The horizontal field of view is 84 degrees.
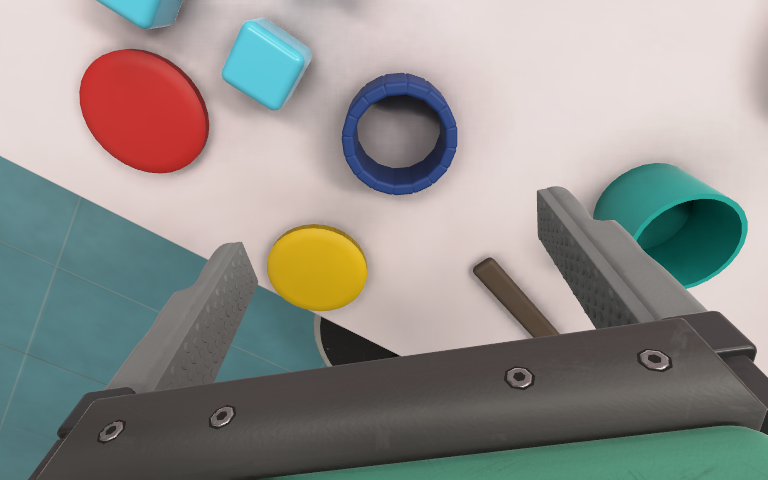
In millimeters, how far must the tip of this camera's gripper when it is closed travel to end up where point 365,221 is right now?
132

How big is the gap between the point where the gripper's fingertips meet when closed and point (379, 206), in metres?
0.127

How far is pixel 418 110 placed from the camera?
0.847ft

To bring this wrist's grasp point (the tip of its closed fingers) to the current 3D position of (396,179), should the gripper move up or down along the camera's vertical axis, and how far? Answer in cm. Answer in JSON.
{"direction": "up", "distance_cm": 3.6}

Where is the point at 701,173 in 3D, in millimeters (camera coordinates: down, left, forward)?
(-43, -205, 278)

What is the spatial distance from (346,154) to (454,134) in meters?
0.061

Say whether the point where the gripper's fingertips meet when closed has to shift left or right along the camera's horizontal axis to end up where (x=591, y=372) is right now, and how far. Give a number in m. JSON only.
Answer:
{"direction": "right", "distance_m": 0.030}

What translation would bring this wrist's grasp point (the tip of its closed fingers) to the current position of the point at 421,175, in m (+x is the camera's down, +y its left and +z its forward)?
(-0.037, -0.020, 0.088)

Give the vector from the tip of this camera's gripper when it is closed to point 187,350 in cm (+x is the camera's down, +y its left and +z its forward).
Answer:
(3.1, 5.6, -4.7)

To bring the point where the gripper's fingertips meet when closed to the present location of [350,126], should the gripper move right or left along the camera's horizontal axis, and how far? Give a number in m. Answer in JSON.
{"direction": "left", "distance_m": 0.020}

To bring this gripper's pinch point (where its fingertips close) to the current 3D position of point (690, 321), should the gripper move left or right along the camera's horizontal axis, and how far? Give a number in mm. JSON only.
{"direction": "right", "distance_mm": 60}

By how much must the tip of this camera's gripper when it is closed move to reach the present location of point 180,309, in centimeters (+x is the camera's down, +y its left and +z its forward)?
(2.2, 6.3, -3.5)

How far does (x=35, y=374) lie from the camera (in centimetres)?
157.2

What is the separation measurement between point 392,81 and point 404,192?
0.204ft

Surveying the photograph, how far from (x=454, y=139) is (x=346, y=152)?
6.0 cm

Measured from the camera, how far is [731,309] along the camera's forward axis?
13.14 inches

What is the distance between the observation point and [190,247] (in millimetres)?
307

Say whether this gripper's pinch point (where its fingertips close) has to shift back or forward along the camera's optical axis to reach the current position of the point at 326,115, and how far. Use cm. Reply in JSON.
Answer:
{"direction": "forward", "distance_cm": 9.5}

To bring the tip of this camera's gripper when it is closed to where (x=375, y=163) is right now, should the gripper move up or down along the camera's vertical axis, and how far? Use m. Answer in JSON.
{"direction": "up", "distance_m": 0.047}

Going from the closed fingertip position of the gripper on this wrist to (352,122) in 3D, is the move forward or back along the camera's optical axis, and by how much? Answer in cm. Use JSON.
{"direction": "forward", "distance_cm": 6.7}
